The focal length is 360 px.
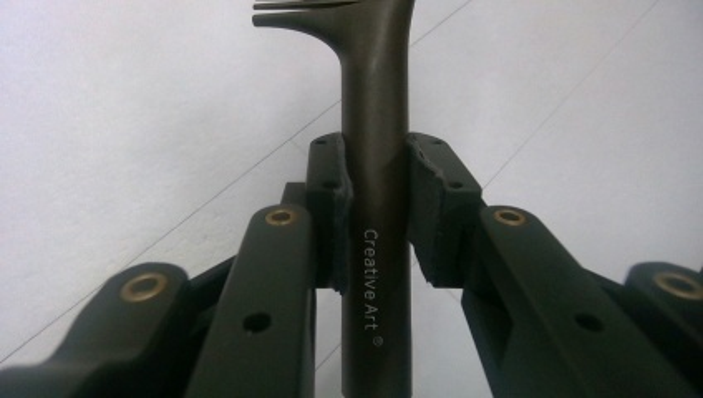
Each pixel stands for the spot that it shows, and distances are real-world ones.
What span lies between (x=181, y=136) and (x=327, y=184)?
0.14 metres

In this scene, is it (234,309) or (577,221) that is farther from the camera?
(577,221)

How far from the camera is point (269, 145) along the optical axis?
0.635 ft

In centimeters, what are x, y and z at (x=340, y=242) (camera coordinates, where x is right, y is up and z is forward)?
(-0.3, -1.0, 8.4)

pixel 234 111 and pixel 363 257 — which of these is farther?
pixel 234 111

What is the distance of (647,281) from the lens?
0.207ft

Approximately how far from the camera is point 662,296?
0.06 meters

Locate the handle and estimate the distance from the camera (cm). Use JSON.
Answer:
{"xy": [375, 206], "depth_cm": 9.7}

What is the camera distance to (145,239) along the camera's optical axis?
17.0 centimetres

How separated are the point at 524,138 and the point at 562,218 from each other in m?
0.05

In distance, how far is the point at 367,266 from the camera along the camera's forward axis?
95mm

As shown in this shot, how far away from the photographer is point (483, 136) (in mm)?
207

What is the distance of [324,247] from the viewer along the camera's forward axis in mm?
85

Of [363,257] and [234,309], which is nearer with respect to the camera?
[234,309]

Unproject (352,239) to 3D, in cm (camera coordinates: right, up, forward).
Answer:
(0.0, -1.1, 9.7)

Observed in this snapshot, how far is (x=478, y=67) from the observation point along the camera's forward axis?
225mm

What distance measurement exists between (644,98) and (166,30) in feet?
0.99

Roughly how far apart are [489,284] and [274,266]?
0.145ft
